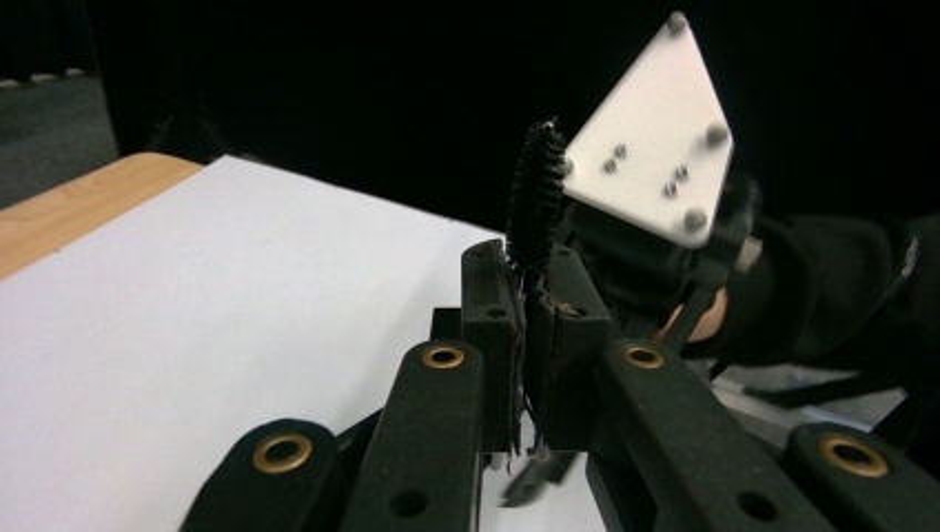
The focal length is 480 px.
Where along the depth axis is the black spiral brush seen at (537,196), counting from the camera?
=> about 88 millimetres
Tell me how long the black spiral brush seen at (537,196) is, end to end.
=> about 32 millimetres
